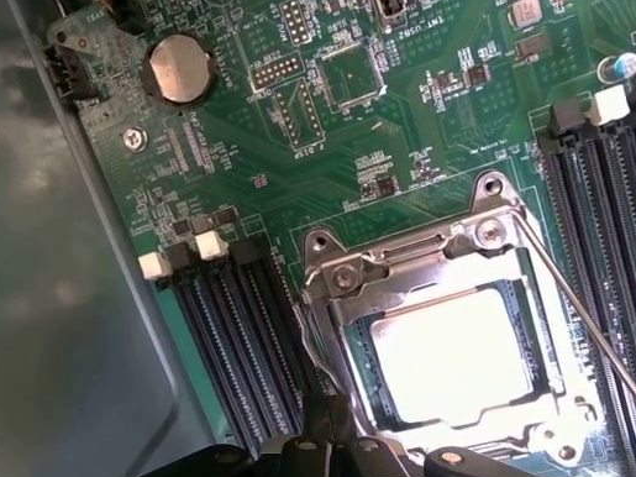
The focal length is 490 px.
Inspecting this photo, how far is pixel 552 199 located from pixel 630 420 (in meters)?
0.079

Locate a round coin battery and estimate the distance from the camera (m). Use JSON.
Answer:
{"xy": [180, 69], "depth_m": 0.151}

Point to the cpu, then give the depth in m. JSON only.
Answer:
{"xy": [457, 354], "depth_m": 0.157}

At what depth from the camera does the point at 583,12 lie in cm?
14.2

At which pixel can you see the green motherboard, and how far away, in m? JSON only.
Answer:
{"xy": [267, 143], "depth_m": 0.158}

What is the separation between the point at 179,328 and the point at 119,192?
53 mm

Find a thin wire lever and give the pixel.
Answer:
(587, 316)

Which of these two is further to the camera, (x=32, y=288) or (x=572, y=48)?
(x=572, y=48)

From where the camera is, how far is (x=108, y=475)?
126 mm

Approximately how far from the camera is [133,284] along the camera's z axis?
16.6cm

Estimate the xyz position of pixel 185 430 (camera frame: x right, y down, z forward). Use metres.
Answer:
(-0.048, 0.069, 0.169)

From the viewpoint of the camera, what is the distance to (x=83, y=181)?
0.159 meters

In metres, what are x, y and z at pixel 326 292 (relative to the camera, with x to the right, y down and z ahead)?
(0.003, 0.018, 0.161)

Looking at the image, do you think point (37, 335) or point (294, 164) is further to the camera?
point (294, 164)

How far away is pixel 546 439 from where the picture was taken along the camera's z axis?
16.2 centimetres

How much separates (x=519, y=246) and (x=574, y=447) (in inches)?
2.93

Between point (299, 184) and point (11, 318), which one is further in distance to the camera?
point (299, 184)

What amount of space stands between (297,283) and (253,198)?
0.032 meters

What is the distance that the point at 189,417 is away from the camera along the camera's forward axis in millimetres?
173

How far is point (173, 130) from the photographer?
0.527 ft

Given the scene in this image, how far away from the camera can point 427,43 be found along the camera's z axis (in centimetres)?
14.8
